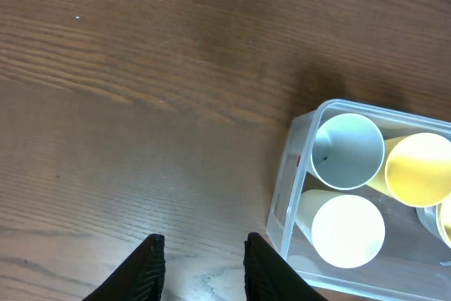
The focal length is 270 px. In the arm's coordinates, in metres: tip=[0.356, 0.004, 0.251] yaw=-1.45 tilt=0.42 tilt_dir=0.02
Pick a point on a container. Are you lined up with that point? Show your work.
Container: at (408, 274)
Where the gripper would land: (187, 169)
Error right in the picture ≈ 0.311 m
Error up in the picture ≈ -0.146 m
Picture right, in the arm's axes = (cos(yaw), sin(yaw)) = (cos(-1.45), sin(-1.45)) = (0.121, -0.993)
Picture up, in the arm's axes = (-sin(yaw), cos(yaw)) = (0.993, 0.121)
Move = error right * picture right + error up * picture up = 0.311 * (0.121, -0.993) + (-0.146) * (0.993, 0.121) = (-0.107, -0.326) m
New position = tip + move = (0.356, 0.004) + (-0.107, -0.326) = (0.249, -0.322) m
Length of the move = sqrt((-0.107)^2 + (-0.326)^2) = 0.343 m
Lined up (within 0.02 m)? 0.343 >= 0.02, so no
